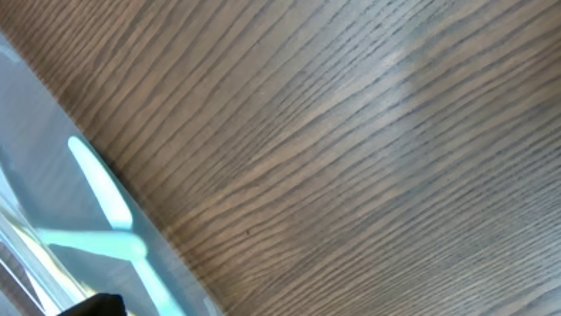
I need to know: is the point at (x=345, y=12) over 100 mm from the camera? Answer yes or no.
yes
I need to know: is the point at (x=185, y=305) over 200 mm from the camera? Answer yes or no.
yes
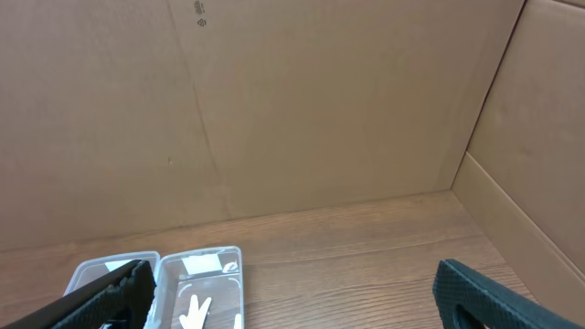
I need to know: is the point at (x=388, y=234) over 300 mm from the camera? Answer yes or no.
yes
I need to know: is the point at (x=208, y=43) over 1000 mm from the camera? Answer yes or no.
no
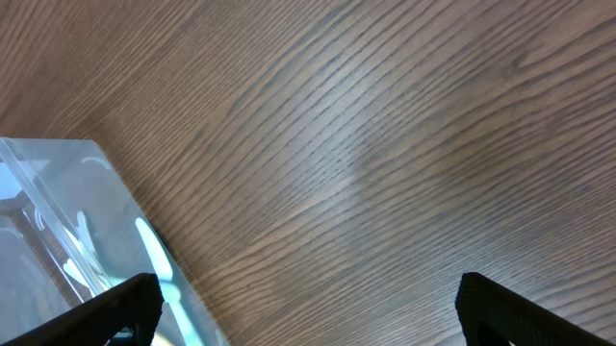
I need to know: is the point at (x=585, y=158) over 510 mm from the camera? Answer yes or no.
no
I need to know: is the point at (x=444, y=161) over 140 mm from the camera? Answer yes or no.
yes
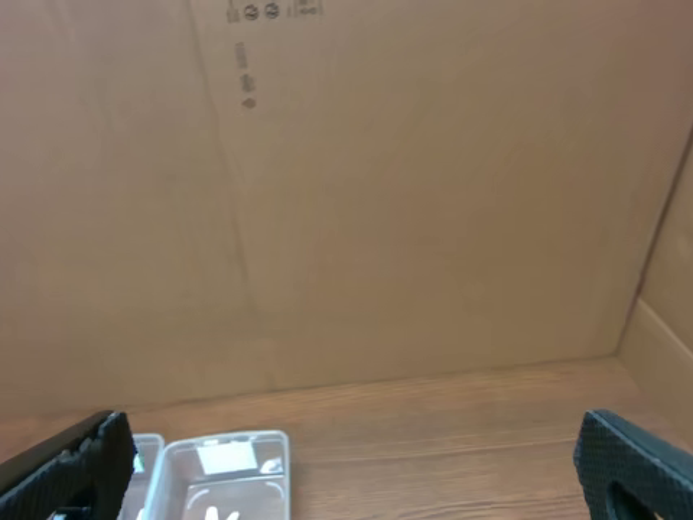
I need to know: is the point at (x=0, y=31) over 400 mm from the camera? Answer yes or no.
yes
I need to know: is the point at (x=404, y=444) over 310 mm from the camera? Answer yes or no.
yes
